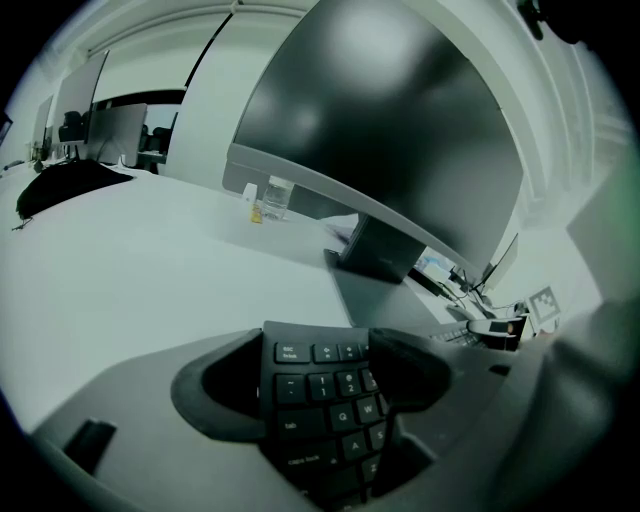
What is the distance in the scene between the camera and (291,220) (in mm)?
429

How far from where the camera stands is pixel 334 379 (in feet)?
0.251

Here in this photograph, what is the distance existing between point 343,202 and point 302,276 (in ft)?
0.396

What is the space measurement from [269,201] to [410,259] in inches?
14.18

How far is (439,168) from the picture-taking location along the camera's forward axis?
5.47 inches

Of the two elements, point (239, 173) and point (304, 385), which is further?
point (239, 173)

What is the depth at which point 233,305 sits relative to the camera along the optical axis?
0.427 ft

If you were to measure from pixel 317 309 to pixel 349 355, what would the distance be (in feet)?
0.271

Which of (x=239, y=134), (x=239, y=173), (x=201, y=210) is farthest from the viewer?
(x=239, y=173)

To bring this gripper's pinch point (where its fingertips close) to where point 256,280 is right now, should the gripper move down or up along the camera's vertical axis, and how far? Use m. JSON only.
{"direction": "up", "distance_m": 0.023}

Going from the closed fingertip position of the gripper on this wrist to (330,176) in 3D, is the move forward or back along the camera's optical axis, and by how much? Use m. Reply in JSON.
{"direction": "forward", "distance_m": 0.018}

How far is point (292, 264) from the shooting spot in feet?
0.765

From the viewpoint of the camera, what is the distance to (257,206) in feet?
1.368

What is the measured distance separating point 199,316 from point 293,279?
0.394 feet

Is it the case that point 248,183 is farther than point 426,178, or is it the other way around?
point 248,183

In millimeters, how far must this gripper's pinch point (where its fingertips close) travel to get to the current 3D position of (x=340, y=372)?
36

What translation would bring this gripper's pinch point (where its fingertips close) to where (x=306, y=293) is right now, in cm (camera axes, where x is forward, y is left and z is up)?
(7.8, 2.4, 0.5)

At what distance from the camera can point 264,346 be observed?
0.082 meters

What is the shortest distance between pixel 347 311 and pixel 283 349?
4.37 inches

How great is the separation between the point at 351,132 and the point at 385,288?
0.253 m

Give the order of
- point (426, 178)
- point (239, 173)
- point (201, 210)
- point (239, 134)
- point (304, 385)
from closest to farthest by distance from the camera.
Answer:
1. point (304, 385)
2. point (239, 134)
3. point (426, 178)
4. point (201, 210)
5. point (239, 173)

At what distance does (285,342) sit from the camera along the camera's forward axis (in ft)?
0.287

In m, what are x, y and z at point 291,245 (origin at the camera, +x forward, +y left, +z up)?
(0.290, 0.053, 0.019)

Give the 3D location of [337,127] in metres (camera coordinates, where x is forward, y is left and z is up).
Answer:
(0.109, -0.016, 0.113)

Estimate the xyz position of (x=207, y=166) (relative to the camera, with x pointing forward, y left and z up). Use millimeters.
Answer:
(396, 373, 298)

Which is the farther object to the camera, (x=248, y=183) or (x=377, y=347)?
(x=248, y=183)

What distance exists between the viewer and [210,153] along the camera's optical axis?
37.9 cm
